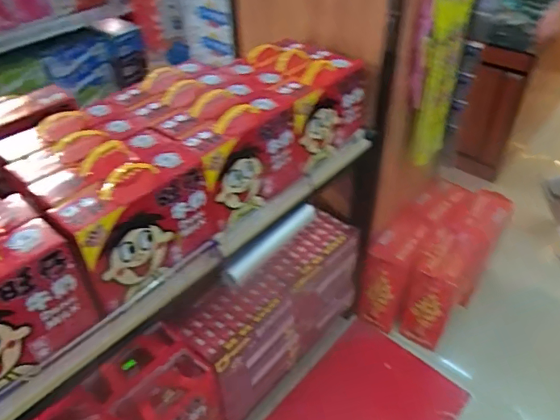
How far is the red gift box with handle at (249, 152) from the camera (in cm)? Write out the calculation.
Edge pixels: (281, 97), (221, 228)
Actual size: about 31.5 cm
Apparent size = sqrt((281 - 221)^2 + (228 - 97)^2) = 144 px
Focal length: about 470 px
Depth = focal length * actual size / apparent size = 470 * 31.5 / 144 = 102.8 cm
